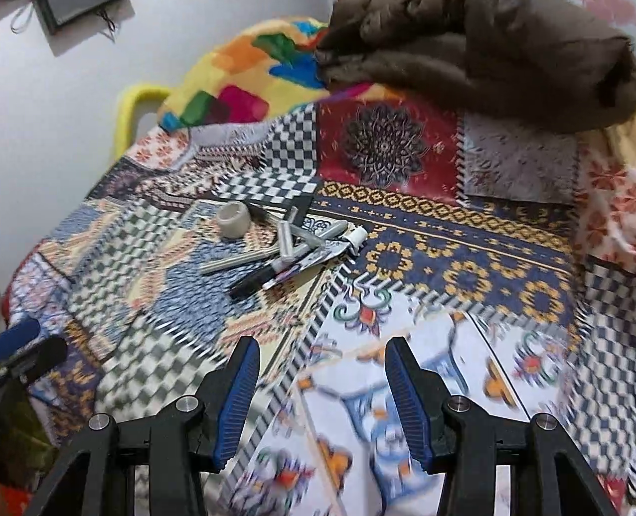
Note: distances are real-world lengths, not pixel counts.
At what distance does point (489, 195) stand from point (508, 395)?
0.786 ft

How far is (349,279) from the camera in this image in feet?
0.87

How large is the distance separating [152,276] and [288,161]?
0.27m

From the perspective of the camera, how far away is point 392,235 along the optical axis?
286 millimetres

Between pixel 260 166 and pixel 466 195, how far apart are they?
1.072 feet

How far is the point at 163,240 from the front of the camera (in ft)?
1.20

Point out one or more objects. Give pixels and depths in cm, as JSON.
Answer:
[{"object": "brown jacket", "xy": [478, 39], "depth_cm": 23.8}, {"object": "grey marker", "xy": [238, 261], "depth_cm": 30.1}, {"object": "black pen", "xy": [256, 281], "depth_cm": 27.9}]

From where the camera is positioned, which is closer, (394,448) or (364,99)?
(394,448)

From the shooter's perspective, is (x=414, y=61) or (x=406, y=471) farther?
(x=414, y=61)

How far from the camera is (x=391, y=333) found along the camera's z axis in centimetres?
22.6

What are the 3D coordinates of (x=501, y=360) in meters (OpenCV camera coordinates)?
(0.136, 0.075, 0.190)

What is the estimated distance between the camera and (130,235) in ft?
1.30

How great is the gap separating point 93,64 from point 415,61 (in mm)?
1242

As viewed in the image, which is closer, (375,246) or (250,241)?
(375,246)

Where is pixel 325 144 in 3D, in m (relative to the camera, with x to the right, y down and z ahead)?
(0.011, -0.167, 0.429)

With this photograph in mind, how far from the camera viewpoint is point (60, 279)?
12.98 inches

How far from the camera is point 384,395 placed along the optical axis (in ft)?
0.65

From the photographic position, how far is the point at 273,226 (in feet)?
1.07
